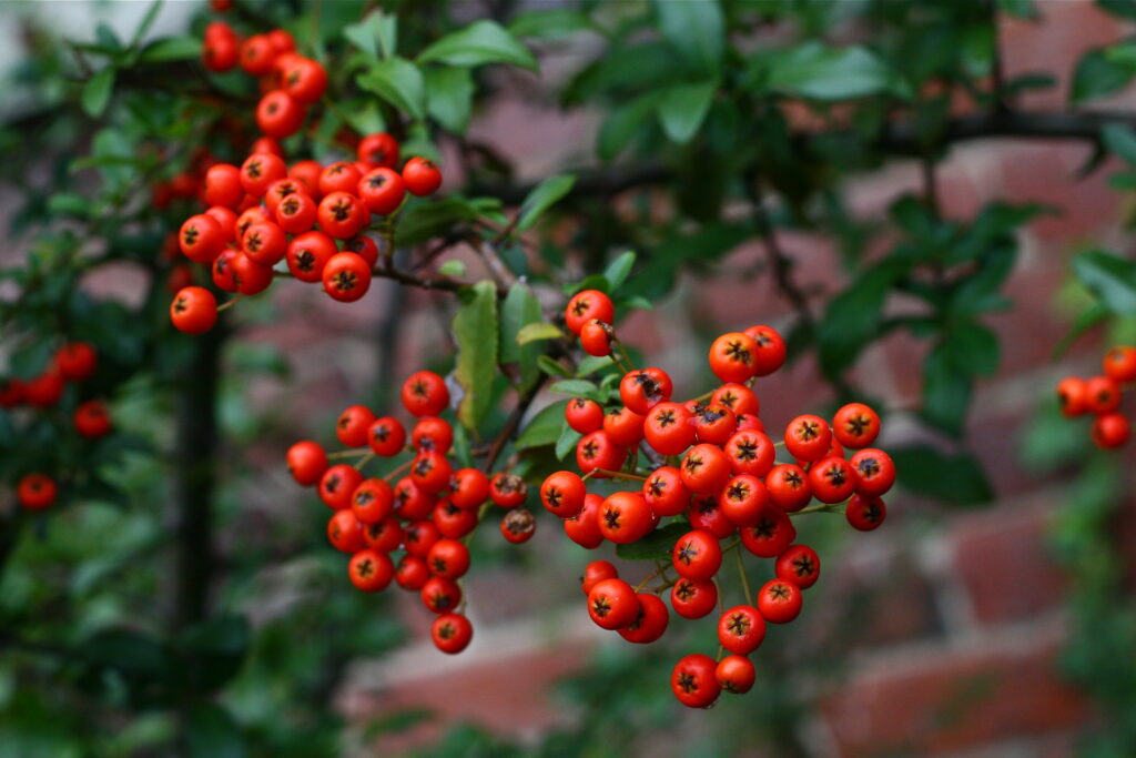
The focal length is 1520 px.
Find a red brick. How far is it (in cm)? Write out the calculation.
Position in the image: (1007, 564)
Edge pixels: (992, 511), (1024, 617)
Size in the image = sqrt((1024 - 992)**2 + (617 - 511)**2) = 111 px
Real size ~ 6.3 cm
Depth = focal length * real size / size in the image = 1520 * 6.3 / 111 = 86.3 cm
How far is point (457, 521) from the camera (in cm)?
35.0
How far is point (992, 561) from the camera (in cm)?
86.1
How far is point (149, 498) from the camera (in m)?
0.742
